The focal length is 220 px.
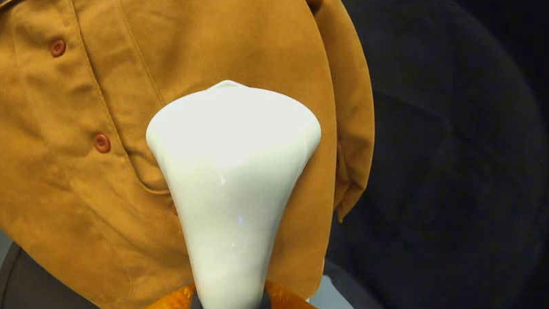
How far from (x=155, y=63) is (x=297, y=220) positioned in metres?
0.19

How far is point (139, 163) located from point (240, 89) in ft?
0.31

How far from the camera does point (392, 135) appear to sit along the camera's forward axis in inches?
21.39

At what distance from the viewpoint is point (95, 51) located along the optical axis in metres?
0.10

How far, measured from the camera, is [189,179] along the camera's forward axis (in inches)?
4.42

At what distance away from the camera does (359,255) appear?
72.9 cm

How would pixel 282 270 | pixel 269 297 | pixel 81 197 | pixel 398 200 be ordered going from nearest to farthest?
pixel 269 297
pixel 81 197
pixel 282 270
pixel 398 200

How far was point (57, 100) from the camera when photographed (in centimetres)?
10.4

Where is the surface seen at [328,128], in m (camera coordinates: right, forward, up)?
(0.047, 0.188, 0.026)

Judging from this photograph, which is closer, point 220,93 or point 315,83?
point 220,93

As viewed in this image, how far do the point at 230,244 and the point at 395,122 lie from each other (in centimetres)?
56.4

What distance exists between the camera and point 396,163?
1.814 ft

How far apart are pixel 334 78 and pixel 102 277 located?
0.34m

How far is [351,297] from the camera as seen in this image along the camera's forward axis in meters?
0.72

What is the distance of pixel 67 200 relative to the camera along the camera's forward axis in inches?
5.29

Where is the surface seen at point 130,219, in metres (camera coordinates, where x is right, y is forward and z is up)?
(-0.118, 0.150, -0.058)

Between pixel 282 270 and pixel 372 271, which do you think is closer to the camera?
pixel 282 270

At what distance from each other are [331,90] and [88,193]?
0.23 metres

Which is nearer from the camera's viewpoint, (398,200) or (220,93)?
(220,93)

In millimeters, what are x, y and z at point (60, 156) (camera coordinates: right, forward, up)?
(-170, 120, 8)

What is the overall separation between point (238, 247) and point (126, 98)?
0.435ft

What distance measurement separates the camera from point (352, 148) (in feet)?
0.81

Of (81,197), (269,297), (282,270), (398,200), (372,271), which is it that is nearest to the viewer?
(269,297)
